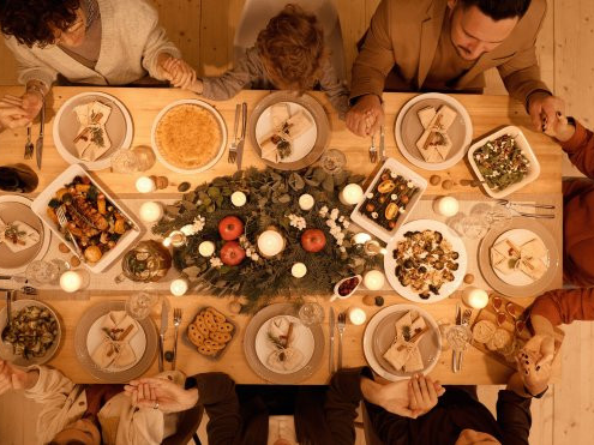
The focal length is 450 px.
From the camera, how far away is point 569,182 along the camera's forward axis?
94.5 inches

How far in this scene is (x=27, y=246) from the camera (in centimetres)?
200

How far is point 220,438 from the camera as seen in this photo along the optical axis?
2.02 metres

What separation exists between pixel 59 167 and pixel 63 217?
0.26m

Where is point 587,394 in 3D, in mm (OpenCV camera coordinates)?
(1990, 1177, 3139)

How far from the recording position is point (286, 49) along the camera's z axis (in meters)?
1.76

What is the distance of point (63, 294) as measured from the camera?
6.56ft

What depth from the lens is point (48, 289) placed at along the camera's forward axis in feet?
6.55

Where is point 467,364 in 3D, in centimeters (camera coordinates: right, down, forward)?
(77, 64, 205)

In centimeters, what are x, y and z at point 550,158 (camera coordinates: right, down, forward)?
(118, -30, 213)

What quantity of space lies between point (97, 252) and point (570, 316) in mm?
2160

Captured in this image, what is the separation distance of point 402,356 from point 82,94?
6.16ft

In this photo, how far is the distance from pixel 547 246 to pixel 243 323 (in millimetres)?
1438

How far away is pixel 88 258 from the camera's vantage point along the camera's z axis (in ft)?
6.36

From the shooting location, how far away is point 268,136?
2.06m

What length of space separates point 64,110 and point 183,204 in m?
0.71

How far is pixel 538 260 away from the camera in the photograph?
2.07 m

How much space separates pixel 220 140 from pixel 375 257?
34.5 inches
